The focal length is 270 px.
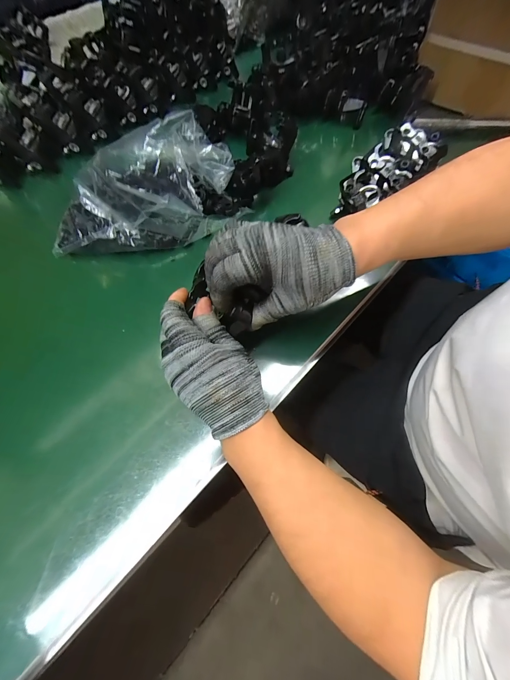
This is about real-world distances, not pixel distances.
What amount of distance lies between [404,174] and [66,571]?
1545 mm

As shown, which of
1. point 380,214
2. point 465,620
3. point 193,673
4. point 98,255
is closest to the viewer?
point 465,620

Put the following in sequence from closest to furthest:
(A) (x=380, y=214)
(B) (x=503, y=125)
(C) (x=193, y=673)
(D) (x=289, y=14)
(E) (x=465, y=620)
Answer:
(E) (x=465, y=620) → (A) (x=380, y=214) → (B) (x=503, y=125) → (D) (x=289, y=14) → (C) (x=193, y=673)

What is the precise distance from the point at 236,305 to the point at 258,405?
3.93 inches

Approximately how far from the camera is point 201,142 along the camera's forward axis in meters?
0.361

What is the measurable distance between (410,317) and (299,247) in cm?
36.6

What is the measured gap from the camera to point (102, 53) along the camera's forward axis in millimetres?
569

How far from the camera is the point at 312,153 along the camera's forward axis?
1.877ft

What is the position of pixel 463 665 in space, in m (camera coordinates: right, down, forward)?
(0.124, 0.193, 0.159)

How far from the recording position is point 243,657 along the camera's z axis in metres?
0.815

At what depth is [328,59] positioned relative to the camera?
49.6 centimetres

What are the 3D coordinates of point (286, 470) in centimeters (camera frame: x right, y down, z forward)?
(2.6, 10.9, 22.3)

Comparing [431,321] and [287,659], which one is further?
[287,659]

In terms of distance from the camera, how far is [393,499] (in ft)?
1.304

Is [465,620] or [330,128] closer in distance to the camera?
[465,620]

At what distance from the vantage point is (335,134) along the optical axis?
0.531m

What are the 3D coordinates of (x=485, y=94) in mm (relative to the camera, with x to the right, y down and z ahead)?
(411, -438, 479)

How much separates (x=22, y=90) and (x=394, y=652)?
99.3 cm

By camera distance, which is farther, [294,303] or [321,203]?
[321,203]

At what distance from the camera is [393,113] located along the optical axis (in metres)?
0.502

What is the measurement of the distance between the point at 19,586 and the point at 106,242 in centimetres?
123.0

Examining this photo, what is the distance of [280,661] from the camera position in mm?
833

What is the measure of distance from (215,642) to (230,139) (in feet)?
4.410
